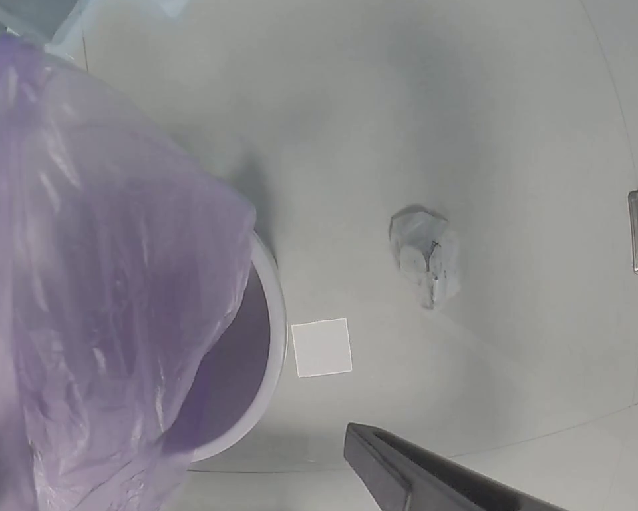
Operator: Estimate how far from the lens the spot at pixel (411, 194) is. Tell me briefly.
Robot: Roughly 448 millimetres.
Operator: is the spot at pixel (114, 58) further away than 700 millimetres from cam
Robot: no
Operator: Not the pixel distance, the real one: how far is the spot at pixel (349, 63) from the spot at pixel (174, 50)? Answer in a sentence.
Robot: They're about 238 millimetres apart.
